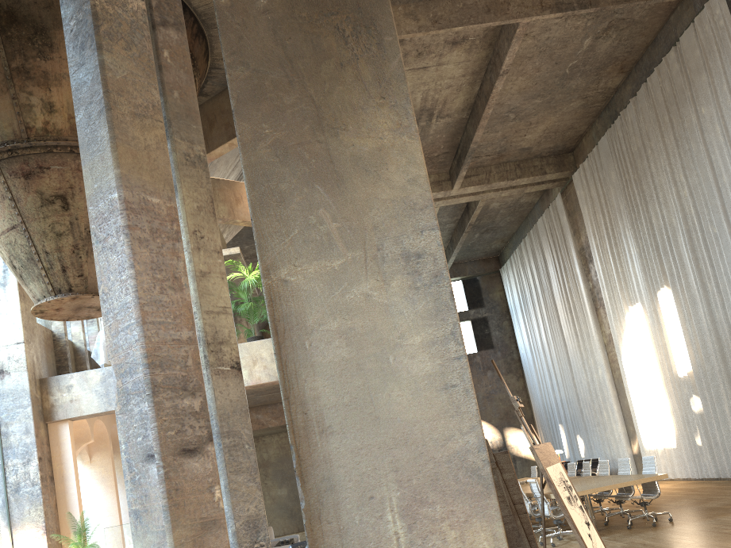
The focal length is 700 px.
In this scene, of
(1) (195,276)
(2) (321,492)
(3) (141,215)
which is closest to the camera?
(3) (141,215)

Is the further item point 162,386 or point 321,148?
point 321,148

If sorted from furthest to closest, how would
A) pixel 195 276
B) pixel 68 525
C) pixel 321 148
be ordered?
1. pixel 68 525
2. pixel 195 276
3. pixel 321 148

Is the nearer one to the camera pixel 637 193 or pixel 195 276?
pixel 195 276

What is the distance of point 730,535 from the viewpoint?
814cm

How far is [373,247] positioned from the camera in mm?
4185

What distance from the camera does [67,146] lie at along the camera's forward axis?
6378 mm

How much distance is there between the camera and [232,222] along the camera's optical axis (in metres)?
10.8

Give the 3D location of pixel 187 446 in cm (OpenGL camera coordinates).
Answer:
(-82, -80, -317)

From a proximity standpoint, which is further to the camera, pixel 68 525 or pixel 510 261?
pixel 510 261

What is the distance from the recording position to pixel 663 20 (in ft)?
48.5

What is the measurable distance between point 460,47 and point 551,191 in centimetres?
907

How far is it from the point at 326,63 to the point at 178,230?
1597mm

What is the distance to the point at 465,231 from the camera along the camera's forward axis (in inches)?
921

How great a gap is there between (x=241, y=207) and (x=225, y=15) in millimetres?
6448

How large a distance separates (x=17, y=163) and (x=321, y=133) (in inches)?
132

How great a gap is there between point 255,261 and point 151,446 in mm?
19419

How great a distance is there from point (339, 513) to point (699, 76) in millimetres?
12878

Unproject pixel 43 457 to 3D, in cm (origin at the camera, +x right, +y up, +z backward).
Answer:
(-491, -280, -1042)

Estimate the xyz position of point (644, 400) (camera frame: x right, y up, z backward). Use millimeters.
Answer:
(7046, -3164, -17240)

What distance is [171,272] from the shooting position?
3448 millimetres

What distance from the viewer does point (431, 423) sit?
12.8 feet

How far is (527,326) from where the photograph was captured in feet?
85.3
